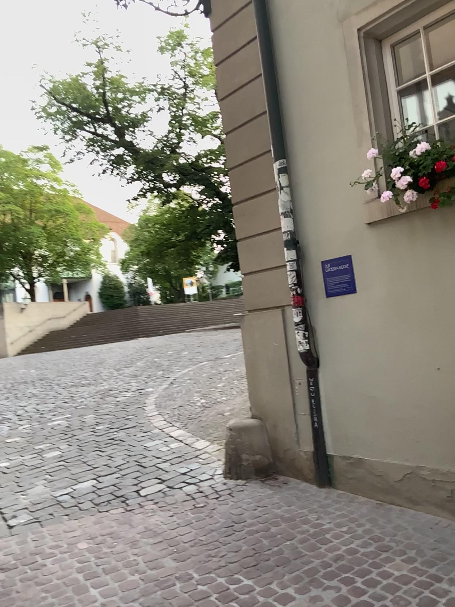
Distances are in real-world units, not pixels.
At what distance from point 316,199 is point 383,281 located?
33.6 inches

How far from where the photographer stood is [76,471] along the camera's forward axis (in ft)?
16.0

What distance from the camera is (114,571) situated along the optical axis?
3.05 meters

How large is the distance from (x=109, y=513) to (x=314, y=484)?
1.55 meters

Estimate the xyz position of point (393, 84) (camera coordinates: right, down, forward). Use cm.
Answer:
(119, -156, 378)

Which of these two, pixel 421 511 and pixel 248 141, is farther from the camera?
pixel 248 141

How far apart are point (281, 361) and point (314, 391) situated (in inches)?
15.0

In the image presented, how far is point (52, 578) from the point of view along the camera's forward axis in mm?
3033

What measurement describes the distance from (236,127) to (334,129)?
109 centimetres

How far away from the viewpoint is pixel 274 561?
3.00 meters

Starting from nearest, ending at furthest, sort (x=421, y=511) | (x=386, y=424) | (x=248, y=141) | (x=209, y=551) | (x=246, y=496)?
(x=209, y=551) → (x=421, y=511) → (x=386, y=424) → (x=246, y=496) → (x=248, y=141)

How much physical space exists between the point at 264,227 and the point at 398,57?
61.9 inches

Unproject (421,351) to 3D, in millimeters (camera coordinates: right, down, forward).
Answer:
(1250, 311, 3419)

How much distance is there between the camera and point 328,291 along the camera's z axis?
398 cm

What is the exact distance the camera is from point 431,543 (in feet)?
9.89

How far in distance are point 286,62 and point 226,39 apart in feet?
2.75

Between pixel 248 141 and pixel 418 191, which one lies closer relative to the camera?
pixel 418 191

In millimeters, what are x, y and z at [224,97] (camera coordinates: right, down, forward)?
(-29, -1844, 4751)

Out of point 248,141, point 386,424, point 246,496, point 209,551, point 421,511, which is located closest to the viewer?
point 209,551

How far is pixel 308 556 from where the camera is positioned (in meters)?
3.02

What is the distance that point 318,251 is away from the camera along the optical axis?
4.04 metres

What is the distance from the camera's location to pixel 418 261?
3392 millimetres

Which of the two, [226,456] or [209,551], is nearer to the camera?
[209,551]
